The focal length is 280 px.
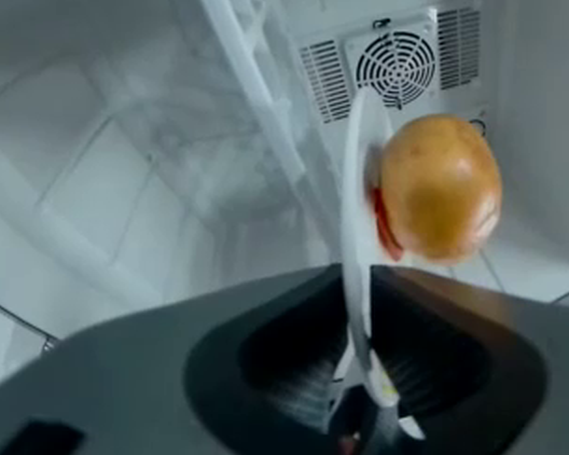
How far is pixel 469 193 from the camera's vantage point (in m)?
0.109

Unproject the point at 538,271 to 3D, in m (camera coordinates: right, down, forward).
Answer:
(0.251, 0.067, 0.228)

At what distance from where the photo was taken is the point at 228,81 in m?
0.238

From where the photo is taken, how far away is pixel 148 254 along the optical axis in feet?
0.839

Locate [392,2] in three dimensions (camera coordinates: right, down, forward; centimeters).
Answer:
(8.2, -18.2, 16.9)

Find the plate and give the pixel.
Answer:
[360,194]

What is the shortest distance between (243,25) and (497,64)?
292mm

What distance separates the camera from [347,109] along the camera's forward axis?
258 millimetres

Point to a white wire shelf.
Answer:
(219,8)

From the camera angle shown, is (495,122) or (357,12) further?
(495,122)

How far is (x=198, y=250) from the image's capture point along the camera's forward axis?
329 millimetres

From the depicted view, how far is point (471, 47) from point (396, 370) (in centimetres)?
28.0

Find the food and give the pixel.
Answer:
[441, 189]

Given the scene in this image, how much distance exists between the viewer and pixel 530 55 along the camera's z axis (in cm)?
16.1

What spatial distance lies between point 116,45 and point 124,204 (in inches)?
5.24

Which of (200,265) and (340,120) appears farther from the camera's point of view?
(200,265)

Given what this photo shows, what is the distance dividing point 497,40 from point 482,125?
11.5cm

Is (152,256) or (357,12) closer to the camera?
(357,12)

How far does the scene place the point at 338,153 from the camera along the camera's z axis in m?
0.309

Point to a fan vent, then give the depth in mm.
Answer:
(398, 62), 209 mm

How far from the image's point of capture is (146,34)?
0.200m
